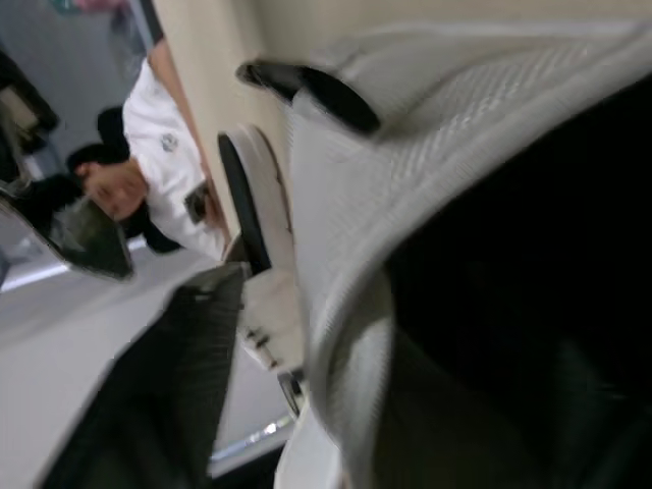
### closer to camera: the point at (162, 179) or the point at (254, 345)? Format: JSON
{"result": "point at (254, 345)"}

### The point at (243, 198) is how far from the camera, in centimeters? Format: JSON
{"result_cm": 31.5}

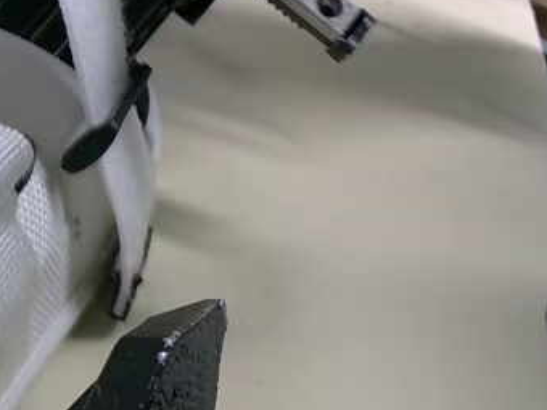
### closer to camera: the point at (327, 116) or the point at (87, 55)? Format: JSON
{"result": "point at (87, 55)"}

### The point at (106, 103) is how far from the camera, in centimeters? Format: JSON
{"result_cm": 13.1}

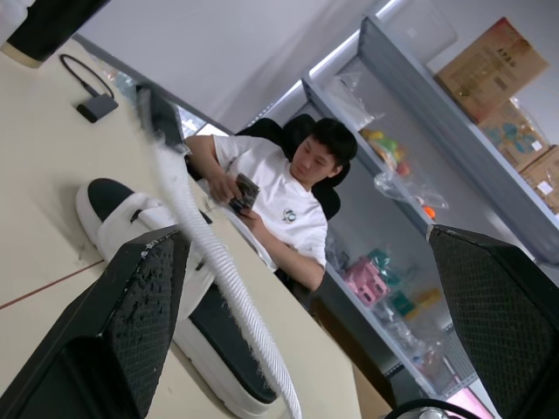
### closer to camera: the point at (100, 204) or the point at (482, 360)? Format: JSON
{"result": "point at (482, 360)"}

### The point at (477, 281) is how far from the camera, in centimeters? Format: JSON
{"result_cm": 7.8}

